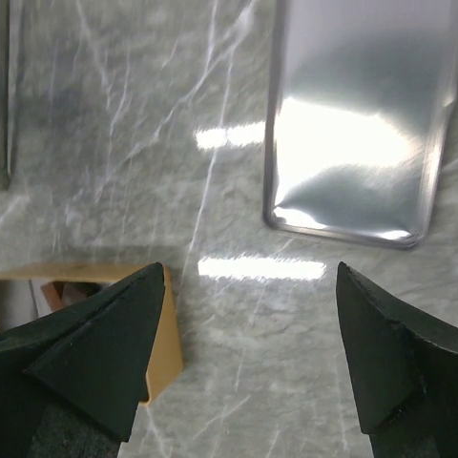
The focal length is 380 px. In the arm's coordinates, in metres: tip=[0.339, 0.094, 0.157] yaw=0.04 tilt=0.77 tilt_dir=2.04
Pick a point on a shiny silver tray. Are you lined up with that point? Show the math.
Shiny silver tray: pixel (364, 71)
Where the gripper would land if lowered straight down: (330, 216)
Error right in the image ≈ 0.021 m
Error up in the image ≈ 0.102 m
Image right, in the arm's axes = (cos(yaw), sin(yaw)) = (cos(0.04), sin(0.04)) = (0.999, 0.040)
Image up, in the arm's axes = (-sin(yaw), cos(yaw)) = (-0.040, 0.999)
Move = error right · image right + error up · image up = 0.021 · (0.999, 0.040) + 0.102 · (-0.040, 0.999) = (0.017, 0.103) m
Goal = tip + move = (0.339, 0.094) + (0.017, 0.103) = (0.356, 0.197) m
Length of the move = √(0.017² + 0.103²) = 0.104 m
Lined up (within 0.02 m)? 0.104 ≥ 0.02, so no
